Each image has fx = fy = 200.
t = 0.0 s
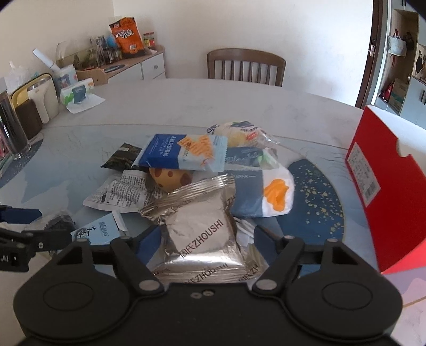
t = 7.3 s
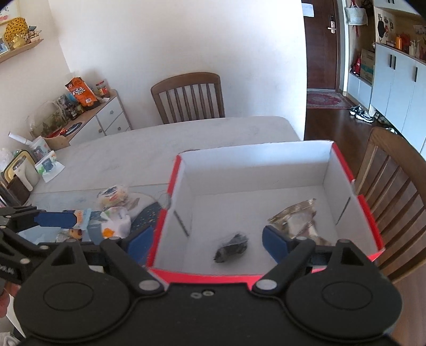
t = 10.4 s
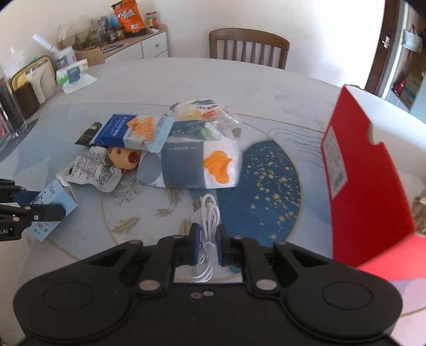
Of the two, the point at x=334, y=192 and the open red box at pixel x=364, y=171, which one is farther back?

the point at x=334, y=192

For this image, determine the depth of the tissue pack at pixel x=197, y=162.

19.5 centimetres

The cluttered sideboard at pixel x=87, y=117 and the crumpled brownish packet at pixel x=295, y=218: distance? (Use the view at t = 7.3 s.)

117.8 centimetres

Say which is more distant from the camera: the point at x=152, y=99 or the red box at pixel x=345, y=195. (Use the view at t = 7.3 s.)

the point at x=152, y=99

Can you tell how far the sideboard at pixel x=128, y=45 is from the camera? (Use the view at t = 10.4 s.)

69.9 centimetres

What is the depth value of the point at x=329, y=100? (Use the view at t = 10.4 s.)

37.2 centimetres

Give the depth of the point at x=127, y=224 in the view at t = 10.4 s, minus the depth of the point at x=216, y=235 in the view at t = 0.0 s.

3.4 centimetres

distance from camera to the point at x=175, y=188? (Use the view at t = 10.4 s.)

22.3 centimetres

